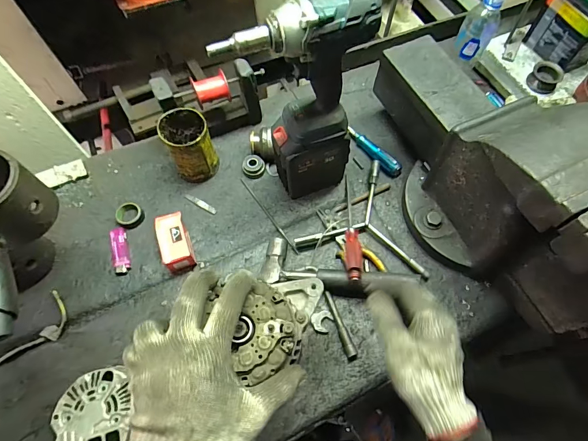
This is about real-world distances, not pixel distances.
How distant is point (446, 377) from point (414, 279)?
212 mm

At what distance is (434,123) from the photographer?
55.0 centimetres

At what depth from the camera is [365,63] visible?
2.579 ft

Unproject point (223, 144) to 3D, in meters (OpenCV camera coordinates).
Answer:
(-0.136, -0.149, 0.713)

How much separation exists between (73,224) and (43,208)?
0.200m

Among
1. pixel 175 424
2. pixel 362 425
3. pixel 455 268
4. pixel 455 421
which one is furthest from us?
pixel 362 425

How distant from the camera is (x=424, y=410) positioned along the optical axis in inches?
12.52

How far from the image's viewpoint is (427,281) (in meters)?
0.574

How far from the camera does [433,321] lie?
33.7 centimetres

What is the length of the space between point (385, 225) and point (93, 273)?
1.613 feet

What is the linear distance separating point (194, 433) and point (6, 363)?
1.511 feet

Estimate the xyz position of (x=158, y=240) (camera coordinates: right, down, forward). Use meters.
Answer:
(-0.209, 0.031, 0.580)

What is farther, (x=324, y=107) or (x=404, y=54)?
(x=404, y=54)

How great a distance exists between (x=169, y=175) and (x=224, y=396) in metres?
0.486

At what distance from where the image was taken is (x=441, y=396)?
0.315 m

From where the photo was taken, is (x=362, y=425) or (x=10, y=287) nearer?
(x=10, y=287)

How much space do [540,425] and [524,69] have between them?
1417 millimetres

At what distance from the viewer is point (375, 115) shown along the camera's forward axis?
2.438 ft

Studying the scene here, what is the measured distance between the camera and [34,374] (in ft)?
1.805

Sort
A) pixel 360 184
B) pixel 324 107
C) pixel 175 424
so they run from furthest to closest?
pixel 360 184 > pixel 324 107 > pixel 175 424

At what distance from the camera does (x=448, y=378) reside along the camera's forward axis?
1.051 feet

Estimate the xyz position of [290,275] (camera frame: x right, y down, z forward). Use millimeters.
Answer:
(-3, 87, 565)

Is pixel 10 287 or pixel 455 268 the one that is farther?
pixel 455 268
